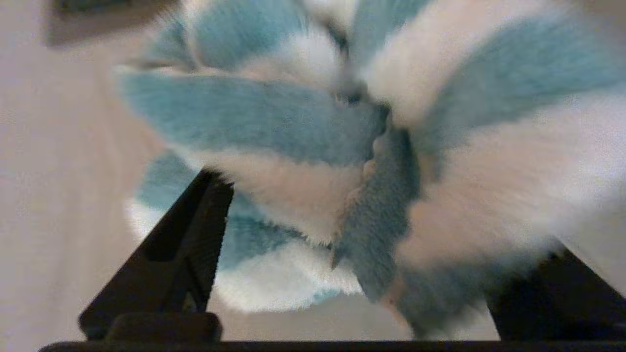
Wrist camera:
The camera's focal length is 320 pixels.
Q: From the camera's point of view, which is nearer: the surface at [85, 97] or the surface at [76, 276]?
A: surface at [76, 276]
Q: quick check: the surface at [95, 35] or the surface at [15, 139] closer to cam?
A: surface at [15, 139]
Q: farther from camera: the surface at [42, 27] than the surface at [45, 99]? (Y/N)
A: Y
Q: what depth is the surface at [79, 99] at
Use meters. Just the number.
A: 0.266
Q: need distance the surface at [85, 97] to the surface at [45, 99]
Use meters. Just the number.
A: 0.034
